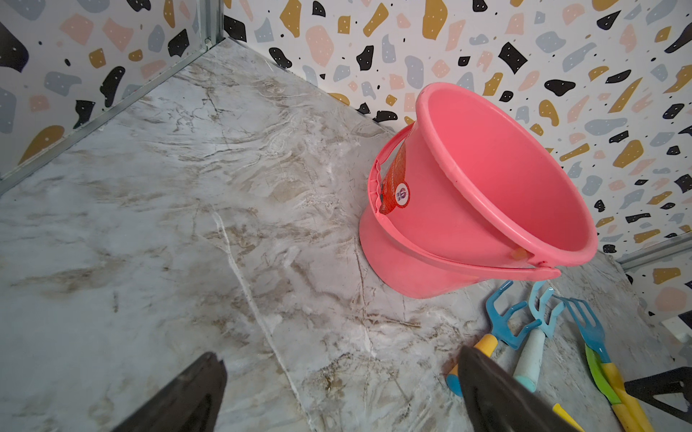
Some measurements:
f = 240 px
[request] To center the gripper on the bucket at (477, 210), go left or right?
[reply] right
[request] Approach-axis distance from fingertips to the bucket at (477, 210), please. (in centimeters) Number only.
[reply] 10.1
